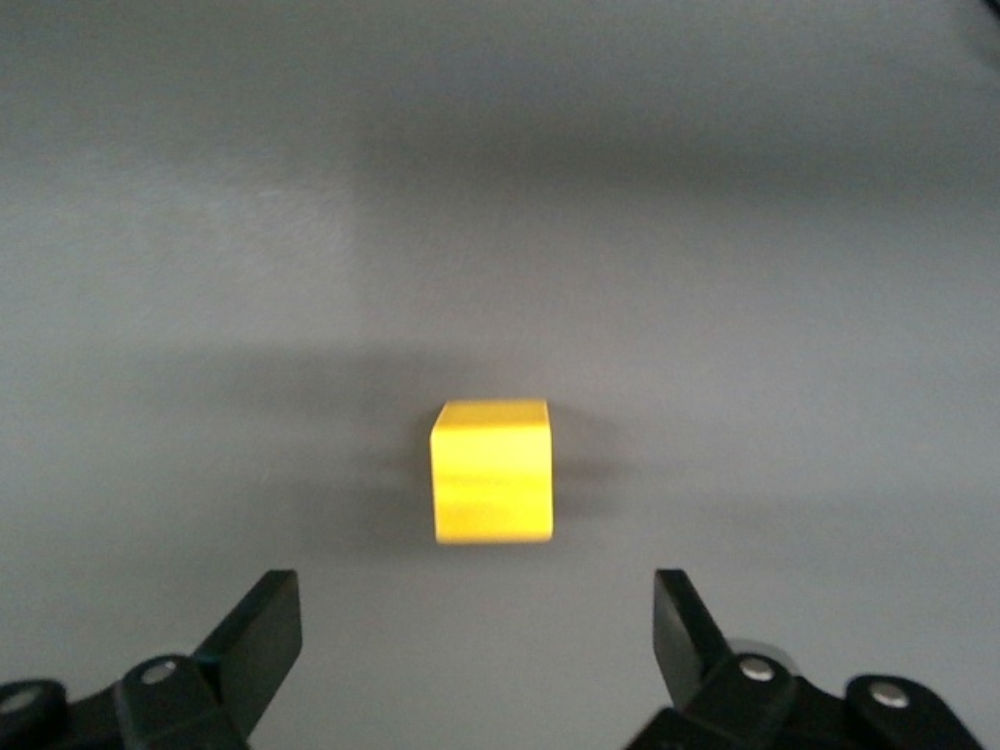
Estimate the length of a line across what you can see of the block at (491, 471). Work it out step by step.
True span: about 4.8 cm
Edges: (431, 473), (550, 470)
Apparent span = sqrt((550 - 431)^2 + (473 - 470)^2) = 119 px
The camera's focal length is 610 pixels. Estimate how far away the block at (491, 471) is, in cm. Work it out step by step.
Distance = focal length * true span / apparent span = 610 * 4.8 / 119 = 24.6 cm
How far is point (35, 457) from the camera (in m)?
0.30
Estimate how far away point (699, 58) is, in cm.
26.7
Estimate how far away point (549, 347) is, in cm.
29.0
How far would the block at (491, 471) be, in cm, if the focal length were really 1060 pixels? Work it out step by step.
Distance = focal length * true span / apparent span = 1060 * 4.8 / 119 = 42.8 cm
